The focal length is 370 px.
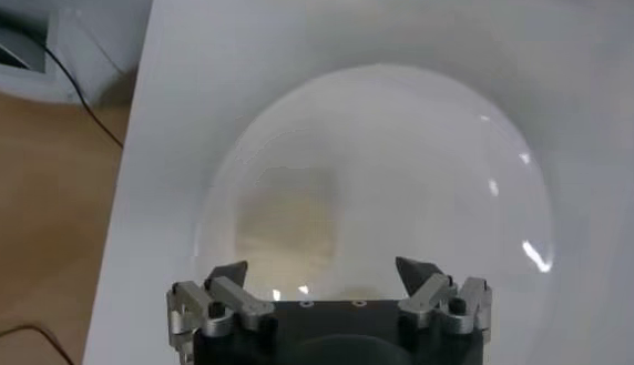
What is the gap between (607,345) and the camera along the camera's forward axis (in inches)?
15.01

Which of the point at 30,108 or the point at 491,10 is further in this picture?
the point at 30,108

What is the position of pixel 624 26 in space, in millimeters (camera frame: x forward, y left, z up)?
(360, -298, 152)

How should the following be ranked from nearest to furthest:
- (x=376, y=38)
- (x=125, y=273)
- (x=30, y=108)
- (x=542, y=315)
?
(x=125, y=273)
(x=376, y=38)
(x=542, y=315)
(x=30, y=108)

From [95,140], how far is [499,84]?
0.952 meters

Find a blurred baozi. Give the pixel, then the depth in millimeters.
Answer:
(289,222), 304 millimeters

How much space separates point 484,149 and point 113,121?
0.891m

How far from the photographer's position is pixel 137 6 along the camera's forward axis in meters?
0.731

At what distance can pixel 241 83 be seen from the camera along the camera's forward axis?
0.295 metres

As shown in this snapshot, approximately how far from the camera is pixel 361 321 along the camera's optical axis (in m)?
0.150

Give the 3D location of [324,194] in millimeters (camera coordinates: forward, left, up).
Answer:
(308, -6, -10)

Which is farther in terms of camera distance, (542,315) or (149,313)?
(542,315)

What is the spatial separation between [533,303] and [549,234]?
0.069 metres

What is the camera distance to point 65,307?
3.096 ft

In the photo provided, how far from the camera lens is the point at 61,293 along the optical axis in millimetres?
939

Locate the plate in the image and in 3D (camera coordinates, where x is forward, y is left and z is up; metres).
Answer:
(449,171), at (0.326, -0.117, 0.010)

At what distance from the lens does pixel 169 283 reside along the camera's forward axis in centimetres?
29.3

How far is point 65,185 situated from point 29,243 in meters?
0.176

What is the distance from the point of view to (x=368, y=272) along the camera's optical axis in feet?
1.055
